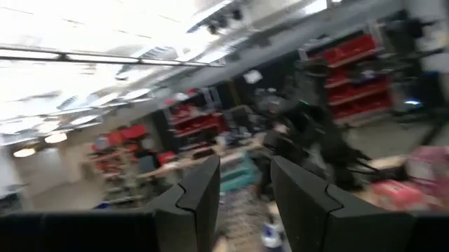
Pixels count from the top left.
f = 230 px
<question>Where's the red box at [398, 197] relative to you, gripper frame, all three ways?
Options: 27 cm right, 18 cm down, 21 cm forward | 27 cm right, 18 cm up, 21 cm forward | 27 cm left, 18 cm up, 21 cm forward | 27 cm left, 18 cm down, 21 cm forward</question>
<answer>27 cm right, 18 cm down, 21 cm forward</answer>
